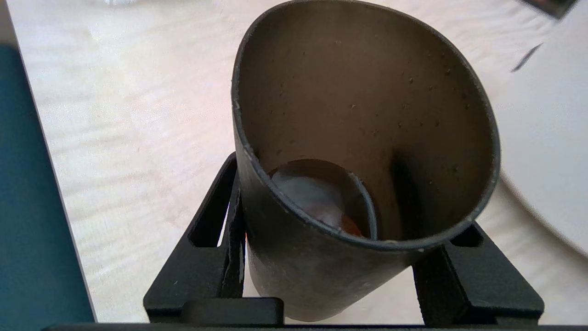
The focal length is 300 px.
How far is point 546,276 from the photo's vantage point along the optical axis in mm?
207

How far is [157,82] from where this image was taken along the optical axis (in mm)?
281

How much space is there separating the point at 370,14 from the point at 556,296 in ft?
0.756

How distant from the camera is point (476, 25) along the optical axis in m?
0.435

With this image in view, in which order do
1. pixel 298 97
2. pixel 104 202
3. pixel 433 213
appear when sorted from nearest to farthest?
pixel 433 213 → pixel 298 97 → pixel 104 202

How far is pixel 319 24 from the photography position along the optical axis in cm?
8.6

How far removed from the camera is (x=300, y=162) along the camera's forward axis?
128 millimetres

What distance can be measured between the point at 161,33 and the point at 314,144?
302 mm

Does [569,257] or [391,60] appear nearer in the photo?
[391,60]

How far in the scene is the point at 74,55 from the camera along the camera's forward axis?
0.293 meters

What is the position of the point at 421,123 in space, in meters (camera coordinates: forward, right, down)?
(0.088, 0.037, -0.014)

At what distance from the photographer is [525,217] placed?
23.3cm

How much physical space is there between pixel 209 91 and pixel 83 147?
0.372ft

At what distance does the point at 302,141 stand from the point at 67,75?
27.3 cm

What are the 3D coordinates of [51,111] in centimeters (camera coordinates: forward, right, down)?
(24.4, -20.0, -4.7)

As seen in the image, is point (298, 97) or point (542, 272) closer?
point (298, 97)

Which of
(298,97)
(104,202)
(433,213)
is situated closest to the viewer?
(433,213)

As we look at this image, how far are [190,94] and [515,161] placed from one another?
11.01 inches

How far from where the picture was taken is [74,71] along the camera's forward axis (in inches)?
10.97

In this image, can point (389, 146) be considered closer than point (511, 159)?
Yes

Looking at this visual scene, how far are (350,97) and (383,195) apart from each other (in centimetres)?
3.7

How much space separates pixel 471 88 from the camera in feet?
0.234

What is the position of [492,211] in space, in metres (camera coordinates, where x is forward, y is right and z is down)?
(0.232, 0.154, 0.033)
